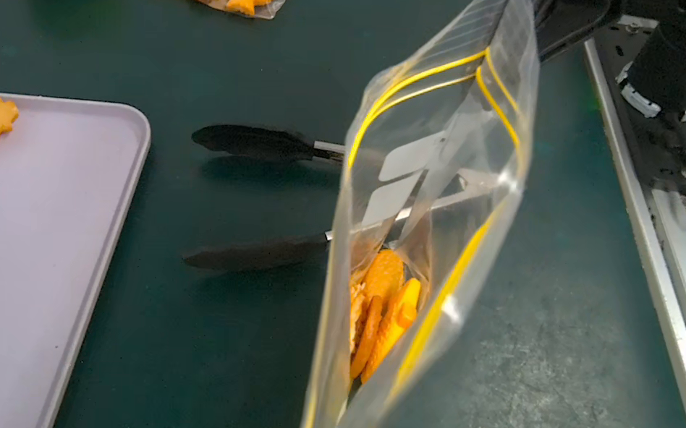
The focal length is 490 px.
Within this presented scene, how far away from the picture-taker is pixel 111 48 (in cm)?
43.6

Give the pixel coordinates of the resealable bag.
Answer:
(433,192)

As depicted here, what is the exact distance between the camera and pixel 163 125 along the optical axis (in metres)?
0.390

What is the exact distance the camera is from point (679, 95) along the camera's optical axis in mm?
403

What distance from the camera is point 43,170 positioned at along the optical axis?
35.3cm

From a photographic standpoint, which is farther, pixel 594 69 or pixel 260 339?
pixel 594 69

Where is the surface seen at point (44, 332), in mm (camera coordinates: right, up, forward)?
(-180, -67, 289)

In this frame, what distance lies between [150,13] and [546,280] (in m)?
0.422

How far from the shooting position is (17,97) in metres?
0.379

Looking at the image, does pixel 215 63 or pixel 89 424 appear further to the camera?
pixel 215 63

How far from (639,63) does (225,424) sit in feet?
1.371

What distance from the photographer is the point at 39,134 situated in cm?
37.1

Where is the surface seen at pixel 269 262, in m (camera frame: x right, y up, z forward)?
(-0.049, -0.029, 0.318)

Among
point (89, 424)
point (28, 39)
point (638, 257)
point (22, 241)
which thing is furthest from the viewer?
point (28, 39)

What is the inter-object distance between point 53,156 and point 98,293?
0.123m

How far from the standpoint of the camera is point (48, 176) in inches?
13.80

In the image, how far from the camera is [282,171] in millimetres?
373

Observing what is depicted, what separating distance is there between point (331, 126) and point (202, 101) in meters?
0.112
